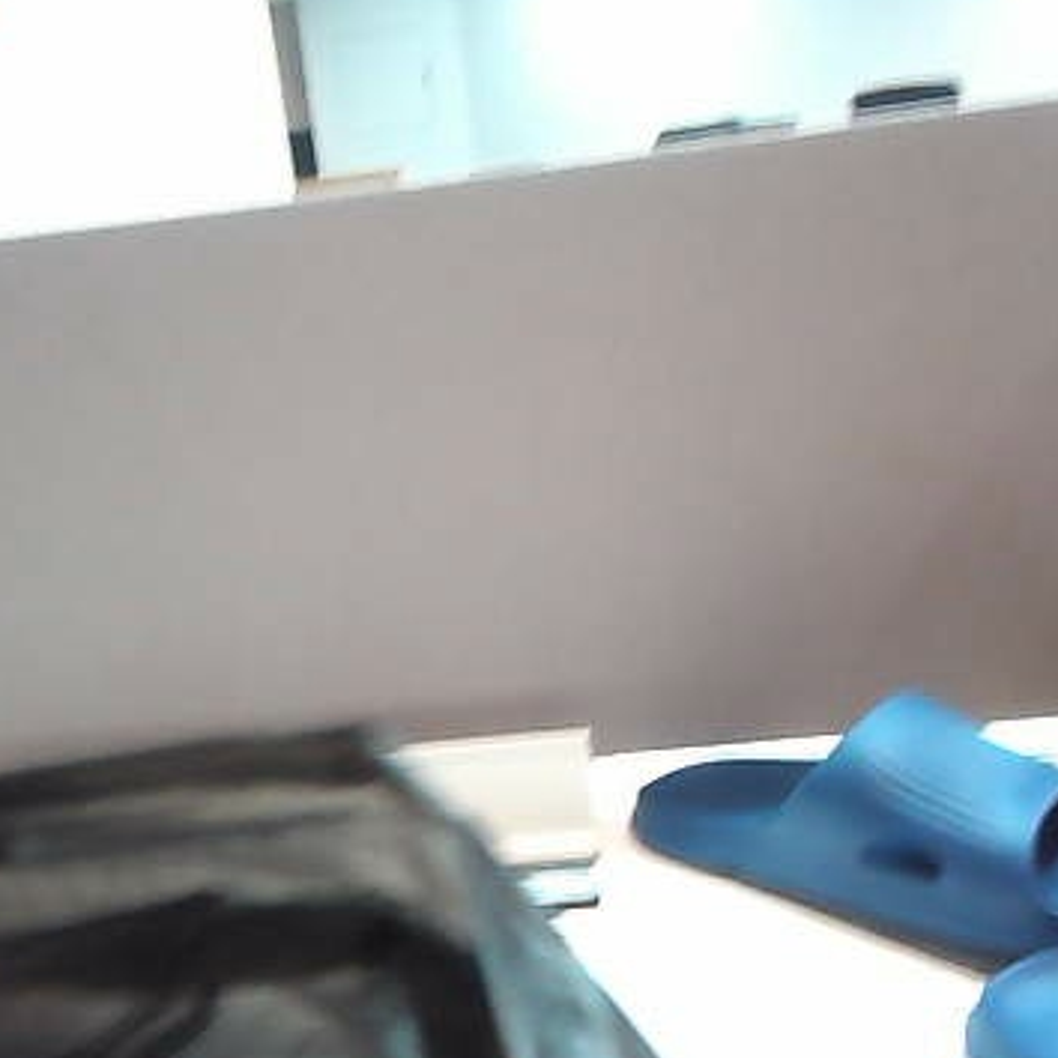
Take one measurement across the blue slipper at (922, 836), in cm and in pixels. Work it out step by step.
Real size ≈ 10.2 cm
Endpoints: (889, 932), (964, 717)
Size in the image = √((964 − 889)² + (932 − 717)²) = 228 px
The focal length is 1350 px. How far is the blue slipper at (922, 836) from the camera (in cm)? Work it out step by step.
Depth = focal length × real size ÷ size in the image = 1350 × 10.2 ÷ 228 = 60.4 cm
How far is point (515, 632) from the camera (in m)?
0.759
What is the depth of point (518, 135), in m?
5.806
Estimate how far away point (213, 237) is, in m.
0.694
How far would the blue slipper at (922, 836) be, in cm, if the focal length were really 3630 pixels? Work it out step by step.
Depth = focal length × real size ÷ size in the image = 3630 × 10.2 ÷ 228 = 162.4 cm
